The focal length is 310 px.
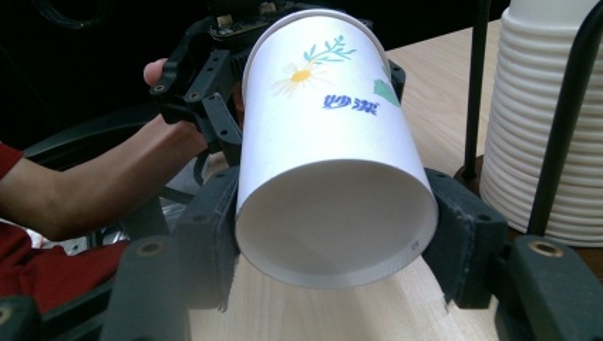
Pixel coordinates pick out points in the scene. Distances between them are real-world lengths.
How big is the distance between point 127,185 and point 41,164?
0.655 feet

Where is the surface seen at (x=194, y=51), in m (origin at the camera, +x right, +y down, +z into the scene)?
(-0.061, -0.067, 0.175)

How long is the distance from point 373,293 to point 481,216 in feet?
0.376

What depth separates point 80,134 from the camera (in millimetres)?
407

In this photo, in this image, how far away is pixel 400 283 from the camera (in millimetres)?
164

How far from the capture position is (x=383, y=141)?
63mm

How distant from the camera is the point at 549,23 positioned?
109 millimetres

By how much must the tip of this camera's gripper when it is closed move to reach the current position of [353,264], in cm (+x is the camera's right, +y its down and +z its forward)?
(0.5, 1.8, -3.2)

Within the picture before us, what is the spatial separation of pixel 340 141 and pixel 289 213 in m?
0.019

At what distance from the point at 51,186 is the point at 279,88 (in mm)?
351

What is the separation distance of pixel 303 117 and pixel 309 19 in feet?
0.158

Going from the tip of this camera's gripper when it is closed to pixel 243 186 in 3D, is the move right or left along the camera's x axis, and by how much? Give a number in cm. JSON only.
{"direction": "left", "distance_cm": 2.1}

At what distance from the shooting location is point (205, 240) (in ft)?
0.199

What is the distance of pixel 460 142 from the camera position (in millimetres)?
250

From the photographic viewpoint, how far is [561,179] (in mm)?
129

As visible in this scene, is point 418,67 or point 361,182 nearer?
point 361,182

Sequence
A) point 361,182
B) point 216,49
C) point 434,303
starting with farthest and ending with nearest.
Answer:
point 216,49, point 434,303, point 361,182

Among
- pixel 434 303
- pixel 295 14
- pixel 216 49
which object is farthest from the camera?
pixel 216 49

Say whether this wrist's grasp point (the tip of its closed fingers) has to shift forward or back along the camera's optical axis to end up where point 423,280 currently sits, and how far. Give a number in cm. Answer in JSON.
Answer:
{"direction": "forward", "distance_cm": 5.0}

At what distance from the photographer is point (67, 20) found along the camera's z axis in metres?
1.036

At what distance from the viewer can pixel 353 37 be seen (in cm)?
9.3

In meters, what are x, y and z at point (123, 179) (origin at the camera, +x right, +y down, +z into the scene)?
(-0.171, 0.009, 0.296)

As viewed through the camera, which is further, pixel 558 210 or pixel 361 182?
pixel 558 210

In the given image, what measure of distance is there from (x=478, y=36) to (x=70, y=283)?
31.7 centimetres

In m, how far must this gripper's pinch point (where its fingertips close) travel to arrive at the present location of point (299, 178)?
0.054

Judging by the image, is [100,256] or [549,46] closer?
[549,46]

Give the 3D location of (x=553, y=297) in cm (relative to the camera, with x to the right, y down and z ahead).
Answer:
(4.0, 2.0, 4.9)
